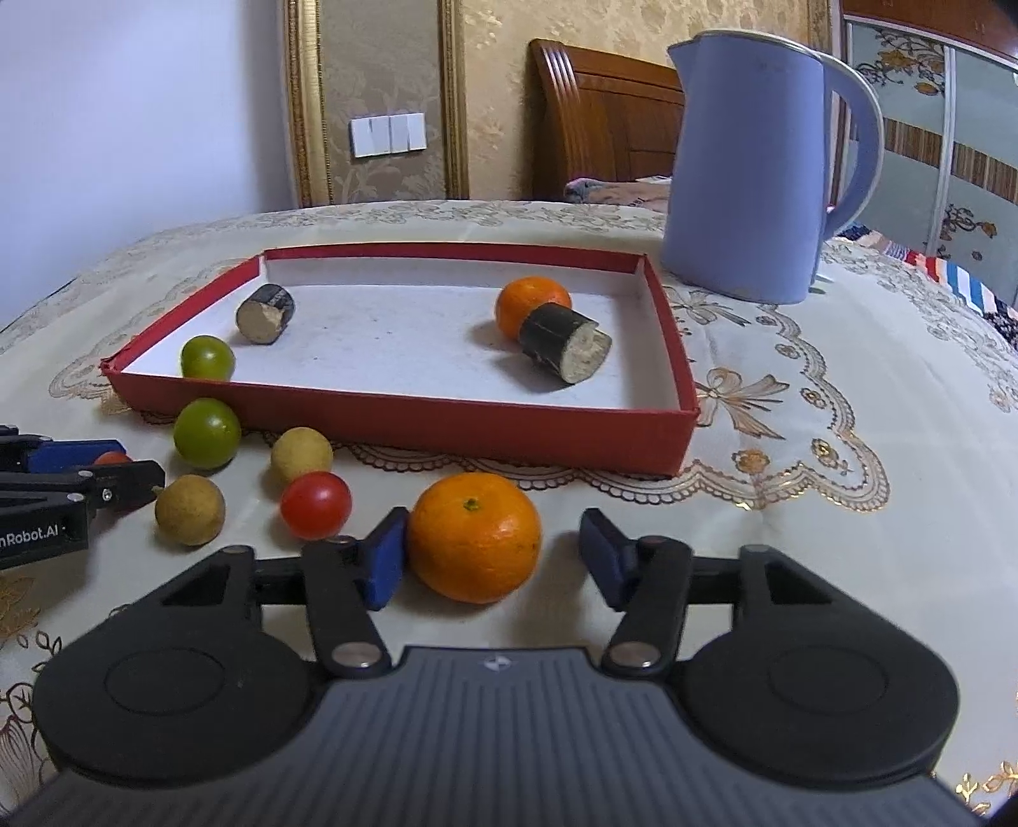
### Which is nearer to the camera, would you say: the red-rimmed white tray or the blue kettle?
the red-rimmed white tray

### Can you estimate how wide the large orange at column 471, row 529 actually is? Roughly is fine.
36 mm

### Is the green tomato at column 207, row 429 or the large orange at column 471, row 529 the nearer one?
the large orange

